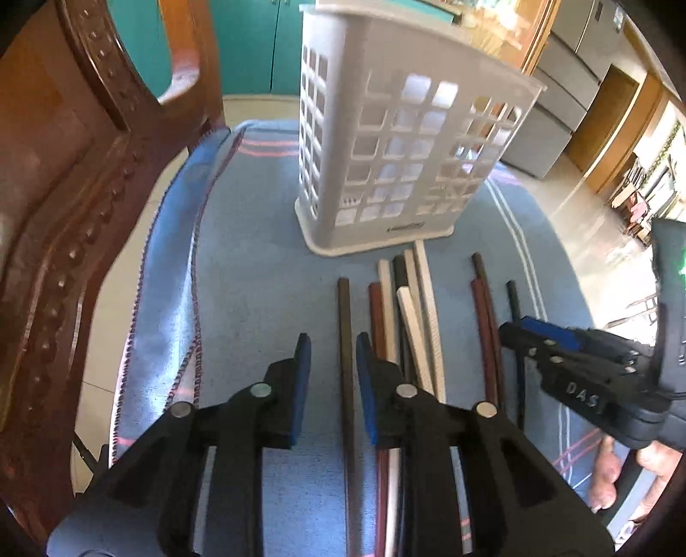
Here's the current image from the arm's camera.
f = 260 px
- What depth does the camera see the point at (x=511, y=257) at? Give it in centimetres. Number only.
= 21.0
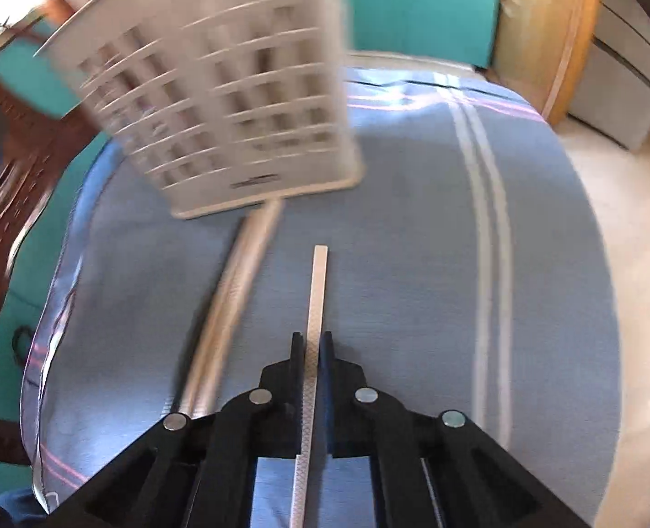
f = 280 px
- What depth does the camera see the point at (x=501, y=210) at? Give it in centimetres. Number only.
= 13.5
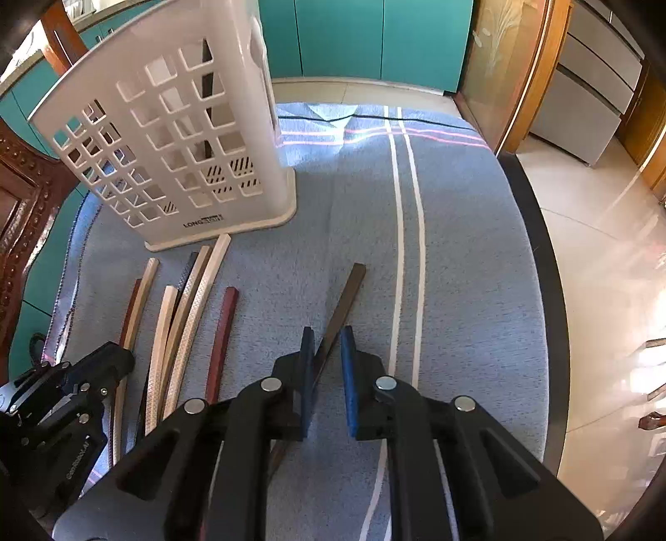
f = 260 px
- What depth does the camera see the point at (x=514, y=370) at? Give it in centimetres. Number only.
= 10.7
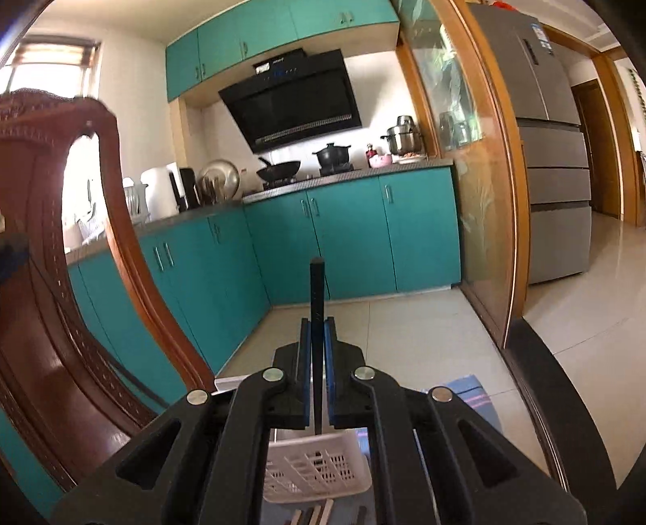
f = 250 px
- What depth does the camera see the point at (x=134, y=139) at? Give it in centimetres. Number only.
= 111.8
